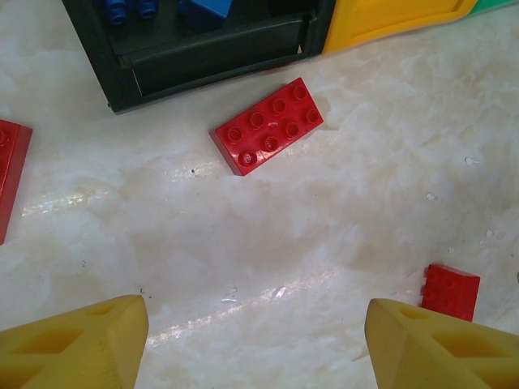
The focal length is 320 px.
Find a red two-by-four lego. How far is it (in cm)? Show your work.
Position in the image: (268, 126)
Edges: (254, 105), (282, 149)
Apparent size = √((282 − 254)² + (149 − 105)²) = 52 px
Actual size ≈ 3.1 cm
Depth = focal length × actual size ÷ apparent size = 320 × 3.1 ÷ 52 = 19.1 cm
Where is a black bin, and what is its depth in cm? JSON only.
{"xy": [203, 40], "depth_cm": 14.9}
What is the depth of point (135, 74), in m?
0.143
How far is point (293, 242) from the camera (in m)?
0.225
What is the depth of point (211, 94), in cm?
19.6
